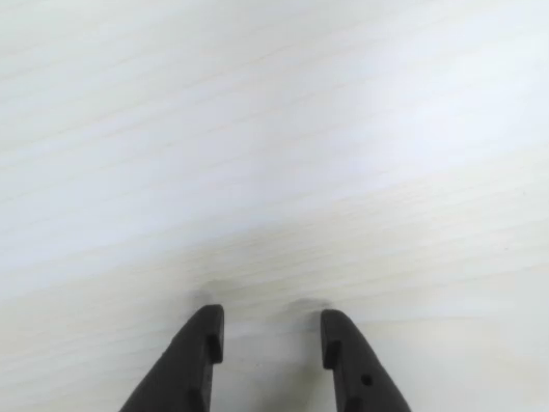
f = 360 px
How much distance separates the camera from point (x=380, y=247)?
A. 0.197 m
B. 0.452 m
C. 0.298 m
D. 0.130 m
D
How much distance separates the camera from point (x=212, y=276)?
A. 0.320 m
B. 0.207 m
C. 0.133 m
C
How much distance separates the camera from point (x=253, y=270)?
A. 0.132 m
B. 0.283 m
A
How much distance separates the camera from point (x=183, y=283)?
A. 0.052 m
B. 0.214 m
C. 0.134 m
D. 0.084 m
C
